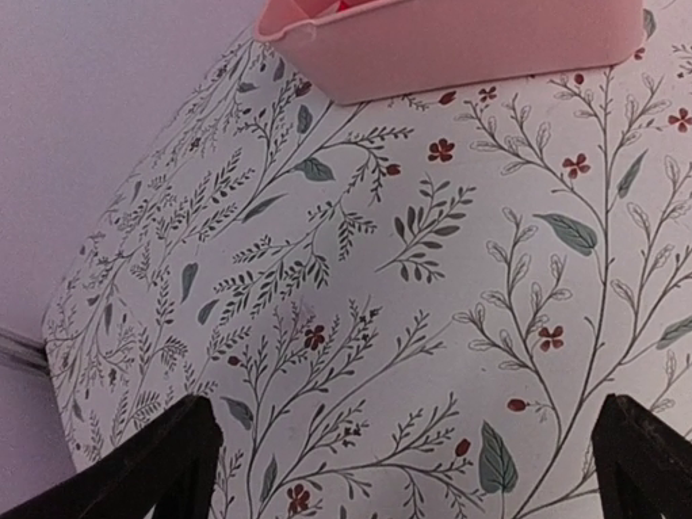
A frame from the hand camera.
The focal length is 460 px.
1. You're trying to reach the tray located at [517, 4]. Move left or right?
right
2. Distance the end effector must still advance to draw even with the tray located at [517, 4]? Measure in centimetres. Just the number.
16.3
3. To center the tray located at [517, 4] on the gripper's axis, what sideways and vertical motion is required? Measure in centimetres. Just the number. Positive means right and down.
(5.4, -8.1)
